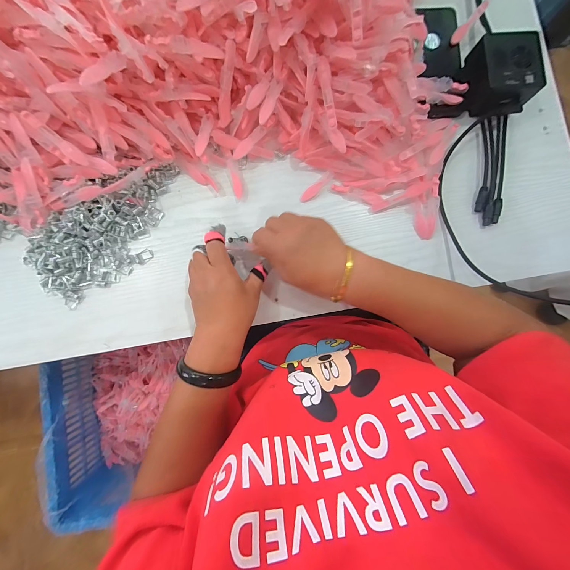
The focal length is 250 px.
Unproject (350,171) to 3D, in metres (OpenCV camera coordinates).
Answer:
(0.087, -0.152, 0.341)

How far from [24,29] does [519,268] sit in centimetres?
65.2

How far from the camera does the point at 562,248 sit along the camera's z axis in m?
0.349

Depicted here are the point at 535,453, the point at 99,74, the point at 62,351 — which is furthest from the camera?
the point at 62,351

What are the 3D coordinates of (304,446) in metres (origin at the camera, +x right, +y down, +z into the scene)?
(0.018, 0.145, 0.228)

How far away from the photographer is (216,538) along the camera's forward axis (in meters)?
0.170

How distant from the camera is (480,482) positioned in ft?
0.521

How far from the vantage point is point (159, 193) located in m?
0.346

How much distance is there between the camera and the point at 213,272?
0.277m

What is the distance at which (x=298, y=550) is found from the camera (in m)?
0.169

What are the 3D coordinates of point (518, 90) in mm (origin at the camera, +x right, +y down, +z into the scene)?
(302, -251, 329)

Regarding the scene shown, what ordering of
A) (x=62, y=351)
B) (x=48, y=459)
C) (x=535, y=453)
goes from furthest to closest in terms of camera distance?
(x=48, y=459) > (x=62, y=351) > (x=535, y=453)

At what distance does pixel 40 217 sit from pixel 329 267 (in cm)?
37.5

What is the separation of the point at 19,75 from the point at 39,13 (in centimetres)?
6.3

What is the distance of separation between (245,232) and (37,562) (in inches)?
67.75

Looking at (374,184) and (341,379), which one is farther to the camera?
(374,184)

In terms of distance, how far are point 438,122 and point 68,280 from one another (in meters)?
0.538

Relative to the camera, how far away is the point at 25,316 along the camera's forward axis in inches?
13.08

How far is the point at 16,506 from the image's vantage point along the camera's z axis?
3.491ft

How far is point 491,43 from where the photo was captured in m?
0.318

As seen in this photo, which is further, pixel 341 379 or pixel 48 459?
pixel 48 459

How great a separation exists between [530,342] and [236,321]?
0.944ft

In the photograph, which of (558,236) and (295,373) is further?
(558,236)
